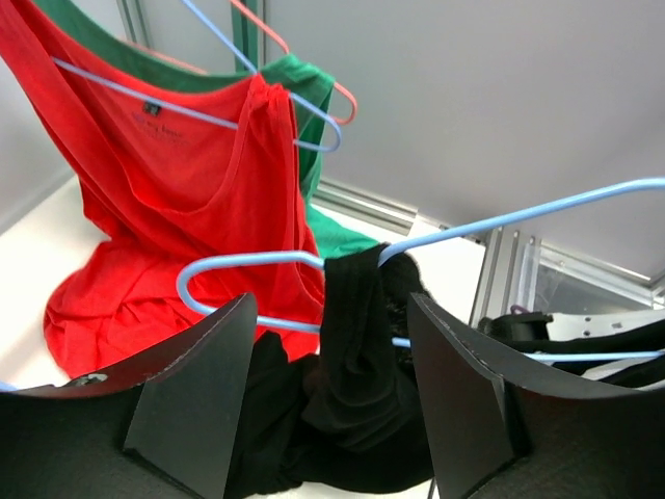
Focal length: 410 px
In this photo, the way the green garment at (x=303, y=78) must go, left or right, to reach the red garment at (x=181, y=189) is left.
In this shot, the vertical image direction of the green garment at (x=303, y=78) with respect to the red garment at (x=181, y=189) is up.
